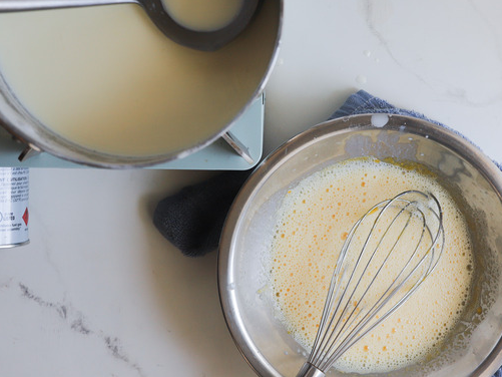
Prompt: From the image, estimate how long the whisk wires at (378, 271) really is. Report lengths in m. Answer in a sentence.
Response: Along its longest axis, the whisk wires at (378, 271) measures 0.163 metres.

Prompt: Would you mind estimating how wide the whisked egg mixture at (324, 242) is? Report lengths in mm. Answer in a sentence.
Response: In reality, the whisked egg mixture at (324, 242) is 166 millimetres wide.

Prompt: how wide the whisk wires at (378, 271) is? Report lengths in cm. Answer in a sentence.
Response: The breadth of the whisk wires at (378, 271) is about 6.5 centimetres.

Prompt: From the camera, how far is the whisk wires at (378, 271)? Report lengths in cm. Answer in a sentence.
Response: Looking through the camera, the whisk wires at (378, 271) is about 53.6 centimetres away.

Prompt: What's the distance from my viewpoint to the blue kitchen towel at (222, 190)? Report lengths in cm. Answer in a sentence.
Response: Measured from the camera, the blue kitchen towel at (222, 190) is 53.5 centimetres away.

